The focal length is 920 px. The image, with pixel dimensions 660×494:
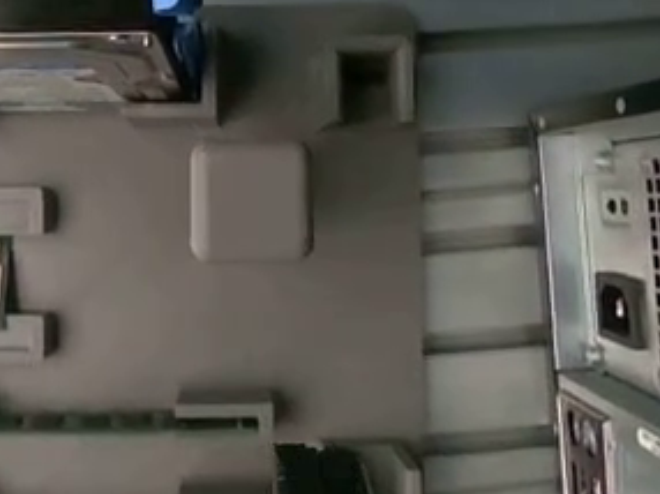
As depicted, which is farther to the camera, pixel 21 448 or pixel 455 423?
pixel 455 423

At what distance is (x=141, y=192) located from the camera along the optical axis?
1.136 ft

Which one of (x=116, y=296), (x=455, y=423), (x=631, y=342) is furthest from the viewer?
(x=455, y=423)

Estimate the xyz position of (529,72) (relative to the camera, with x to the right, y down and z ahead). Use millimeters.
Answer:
(79, -70, 366)

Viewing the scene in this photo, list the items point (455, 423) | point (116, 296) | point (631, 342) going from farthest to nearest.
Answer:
point (455, 423) > point (116, 296) > point (631, 342)

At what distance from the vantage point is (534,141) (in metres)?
0.367

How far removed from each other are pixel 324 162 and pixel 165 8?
6.61 inches

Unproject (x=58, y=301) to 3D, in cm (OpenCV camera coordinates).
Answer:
(-10.4, 2.1, 34.6)

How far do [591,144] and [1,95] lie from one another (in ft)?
0.694

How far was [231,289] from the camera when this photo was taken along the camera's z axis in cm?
35.3

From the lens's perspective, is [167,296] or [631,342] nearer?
[631,342]

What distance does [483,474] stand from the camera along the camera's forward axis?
1.230ft

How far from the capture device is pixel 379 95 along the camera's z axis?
0.343 meters

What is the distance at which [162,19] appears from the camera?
202 mm

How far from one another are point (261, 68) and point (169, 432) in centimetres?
14.0

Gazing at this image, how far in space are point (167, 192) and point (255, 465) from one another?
109 millimetres

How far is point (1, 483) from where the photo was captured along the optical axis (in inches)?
13.77

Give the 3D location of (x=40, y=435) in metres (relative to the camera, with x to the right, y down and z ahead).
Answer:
(-0.105, 0.068, 0.332)

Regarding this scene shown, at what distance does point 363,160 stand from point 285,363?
0.084 meters

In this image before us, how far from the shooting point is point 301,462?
0.151 meters

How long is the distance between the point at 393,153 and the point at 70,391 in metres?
0.154

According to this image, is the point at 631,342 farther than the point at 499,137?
No

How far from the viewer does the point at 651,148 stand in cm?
30.0
